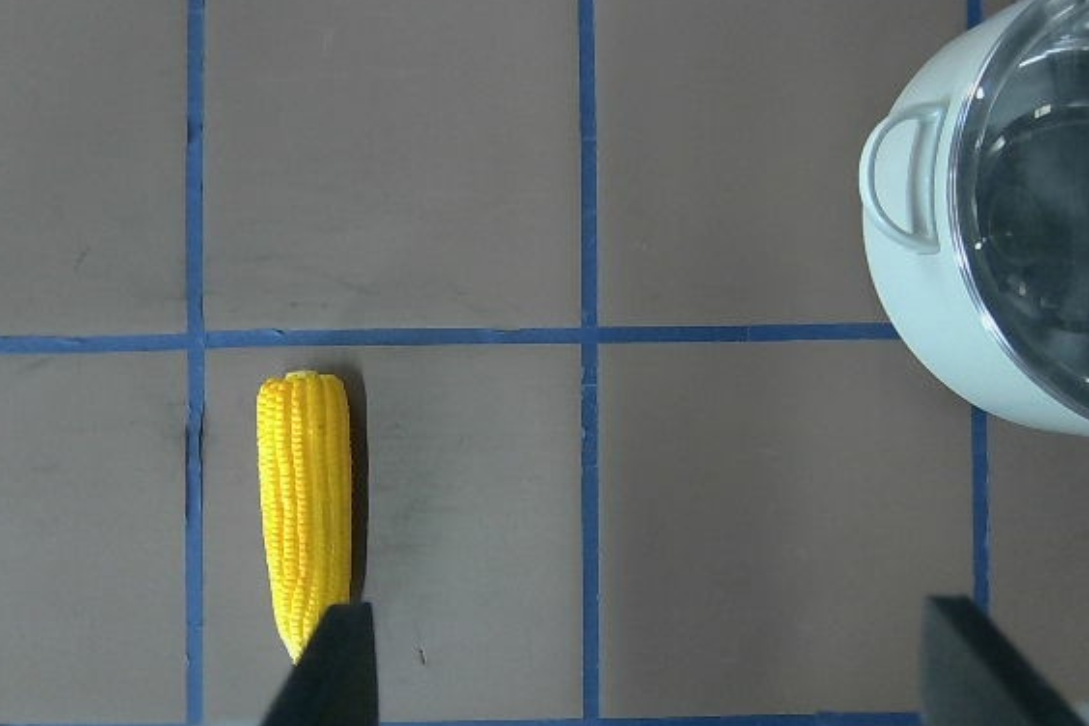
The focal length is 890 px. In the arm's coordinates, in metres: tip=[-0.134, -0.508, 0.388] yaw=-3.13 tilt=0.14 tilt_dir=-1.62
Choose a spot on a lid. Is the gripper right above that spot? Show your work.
Lid: at (1064, 182)
Spot straight below the gripper: (587, 415)
Offset right in the picture ≈ 0.269 m
Offset up in the picture ≈ 0.133 m
Picture right, in the arm's axes = (cos(yaw), sin(yaw)) = (cos(-3.13), sin(-3.13)) = (-1.000, -0.012)
Picture up, in the arm's axes = (-sin(yaw), cos(yaw)) = (0.012, -1.000)
Move = offset right × picture right + offset up × picture up = 0.269 × (-1.000, -0.012) + 0.133 × (0.012, -1.000) = (-0.267, -0.136) m
Goal = tip + move = (-0.134, -0.508) + (-0.267, -0.136) = (-0.401, -0.644) m
Length of the move = √((-0.267)² + (-0.136)²) = 0.300 m
Lined up (within 0.02 m)? 0.300 ≥ 0.02, so no
